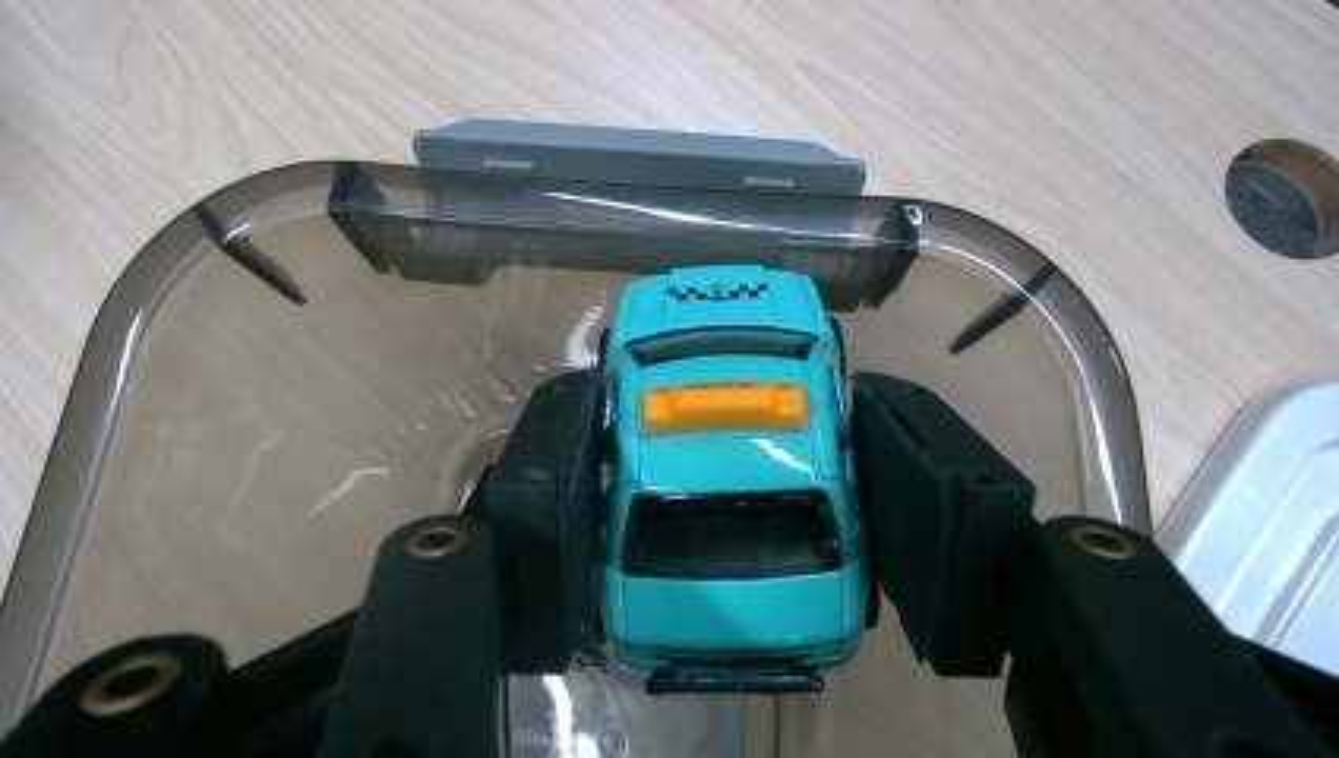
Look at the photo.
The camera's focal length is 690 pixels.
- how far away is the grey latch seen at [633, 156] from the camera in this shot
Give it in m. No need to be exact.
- That's 0.13 m.
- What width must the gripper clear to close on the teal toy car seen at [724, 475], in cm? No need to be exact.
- Approximately 3 cm.
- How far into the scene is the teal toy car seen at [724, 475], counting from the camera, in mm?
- It's roughly 86 mm from the lens.
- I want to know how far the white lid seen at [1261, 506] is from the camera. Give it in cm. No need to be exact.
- The depth is 22 cm.
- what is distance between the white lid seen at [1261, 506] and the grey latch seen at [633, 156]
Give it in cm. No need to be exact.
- Roughly 23 cm in a straight line.
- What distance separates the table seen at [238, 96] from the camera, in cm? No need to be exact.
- About 27 cm from the camera.
